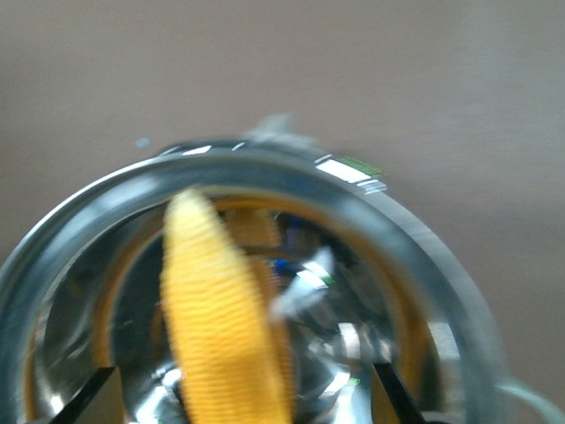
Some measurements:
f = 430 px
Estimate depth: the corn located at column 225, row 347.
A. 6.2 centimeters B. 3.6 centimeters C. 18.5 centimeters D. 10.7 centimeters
C
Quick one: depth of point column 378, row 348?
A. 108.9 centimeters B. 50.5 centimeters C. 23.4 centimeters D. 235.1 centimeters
C
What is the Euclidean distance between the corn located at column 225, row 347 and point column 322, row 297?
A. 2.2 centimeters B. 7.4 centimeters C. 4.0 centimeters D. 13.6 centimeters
B
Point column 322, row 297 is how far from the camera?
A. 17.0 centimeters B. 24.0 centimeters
B
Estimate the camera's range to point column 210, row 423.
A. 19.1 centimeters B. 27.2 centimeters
A
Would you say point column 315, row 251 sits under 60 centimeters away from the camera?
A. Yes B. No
A
